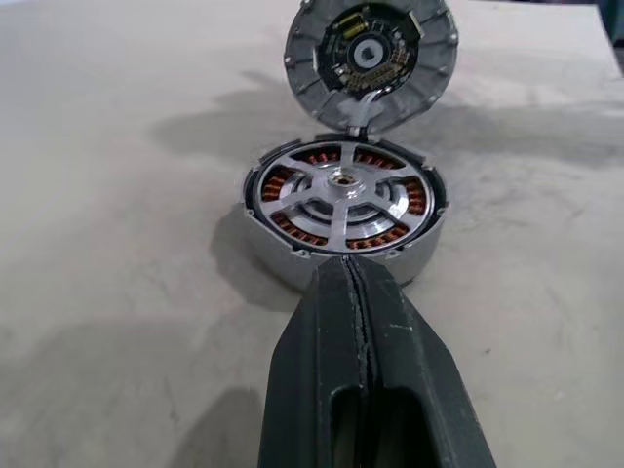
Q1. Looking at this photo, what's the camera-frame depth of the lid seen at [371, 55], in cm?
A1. 19.8

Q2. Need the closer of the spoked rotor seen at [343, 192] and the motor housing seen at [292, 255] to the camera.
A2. motor housing

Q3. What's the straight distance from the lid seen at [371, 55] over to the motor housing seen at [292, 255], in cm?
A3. 12.1

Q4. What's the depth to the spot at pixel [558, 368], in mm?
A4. 140

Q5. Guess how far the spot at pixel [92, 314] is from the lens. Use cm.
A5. 16.3

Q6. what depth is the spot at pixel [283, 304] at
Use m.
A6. 0.163

